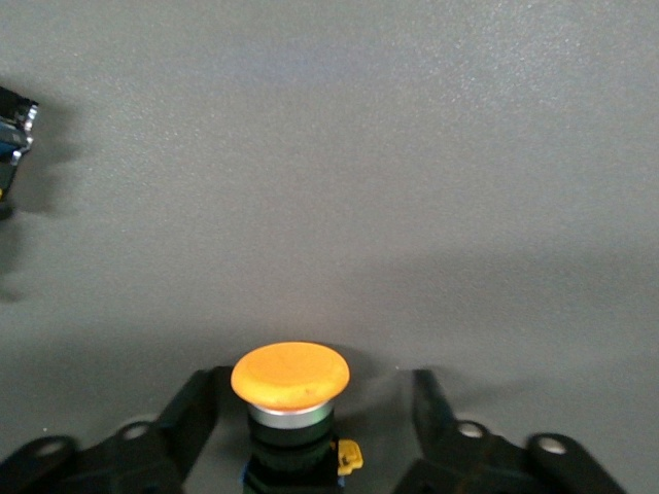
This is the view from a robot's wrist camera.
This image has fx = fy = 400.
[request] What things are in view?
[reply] A yellow-orange capped button, two black gripper fingers, a grey surface and part of a dark object.
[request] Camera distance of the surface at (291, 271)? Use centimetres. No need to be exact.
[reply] 15
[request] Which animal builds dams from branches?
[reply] The beaver.
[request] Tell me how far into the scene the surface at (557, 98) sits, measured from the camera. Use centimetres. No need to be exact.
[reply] 14
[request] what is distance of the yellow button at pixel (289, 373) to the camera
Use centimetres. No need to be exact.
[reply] 13
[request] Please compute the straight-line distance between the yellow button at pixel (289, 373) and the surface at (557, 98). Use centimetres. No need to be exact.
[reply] 14
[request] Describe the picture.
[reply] A push button with a yellow-orange cap sits between two black gripper fingers over a plain grey surface, with part of a dark object at the left edge.
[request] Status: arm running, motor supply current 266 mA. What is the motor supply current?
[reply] The motor supply current is 266 mA.
